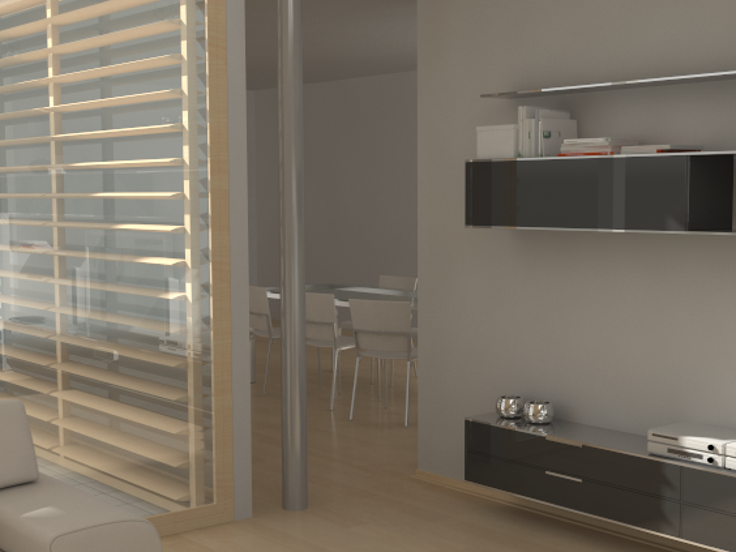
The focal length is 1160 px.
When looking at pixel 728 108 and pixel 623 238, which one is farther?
pixel 623 238

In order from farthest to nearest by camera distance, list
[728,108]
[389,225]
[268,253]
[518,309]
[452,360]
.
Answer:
[268,253] > [389,225] > [452,360] > [518,309] > [728,108]

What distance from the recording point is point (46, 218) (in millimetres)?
4674

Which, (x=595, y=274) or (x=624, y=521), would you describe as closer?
(x=624, y=521)

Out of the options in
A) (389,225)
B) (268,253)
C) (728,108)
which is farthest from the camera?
(268,253)

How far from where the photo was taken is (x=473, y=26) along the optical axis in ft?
18.6

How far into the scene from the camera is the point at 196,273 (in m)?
5.15

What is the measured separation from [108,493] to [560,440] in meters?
1.95

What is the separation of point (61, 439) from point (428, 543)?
1625mm

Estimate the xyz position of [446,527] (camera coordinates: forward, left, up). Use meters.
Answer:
(5.24, -0.36, -1.14)

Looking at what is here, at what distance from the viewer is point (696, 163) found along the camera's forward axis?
446 centimetres

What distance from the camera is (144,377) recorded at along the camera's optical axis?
197 inches

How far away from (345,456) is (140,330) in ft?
6.69

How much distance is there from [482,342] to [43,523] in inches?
113

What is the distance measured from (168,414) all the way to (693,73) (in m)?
2.65

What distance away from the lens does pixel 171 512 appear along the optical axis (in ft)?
16.8

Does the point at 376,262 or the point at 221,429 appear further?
the point at 376,262

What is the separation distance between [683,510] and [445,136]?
7.40 ft

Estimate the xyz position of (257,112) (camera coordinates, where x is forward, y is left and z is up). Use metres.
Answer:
(13.70, 1.31, 1.93)

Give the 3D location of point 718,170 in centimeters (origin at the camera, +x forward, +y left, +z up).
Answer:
(456, -136, 41)

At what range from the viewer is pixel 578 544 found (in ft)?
16.4

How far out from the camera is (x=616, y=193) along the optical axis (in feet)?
15.4

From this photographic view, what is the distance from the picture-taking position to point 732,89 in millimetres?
4609
